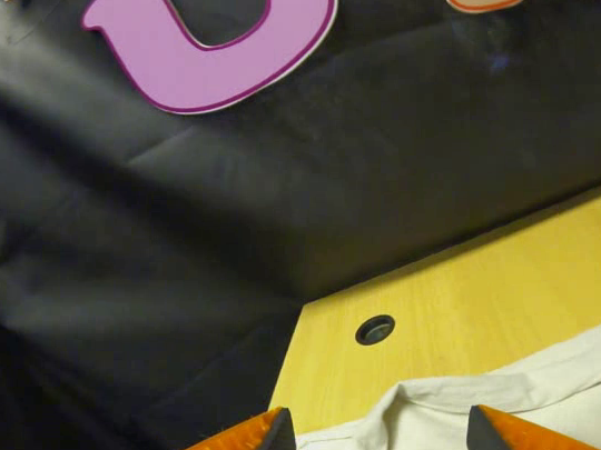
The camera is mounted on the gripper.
Operator: Estimate depth: the yellow wooden tabletop located at (514, 287).
Robot: approximately 320 mm
Operator: Estimate depth: point (265, 87).
Robot: approximately 381 mm
Operator: Estimate depth: point (344, 421).
Robot: approximately 275 mm
Operator: Estimate depth: point (393, 186).
Robot: approximately 427 mm
Operator: Estimate depth: point (520, 295).
Robot: approximately 305 mm
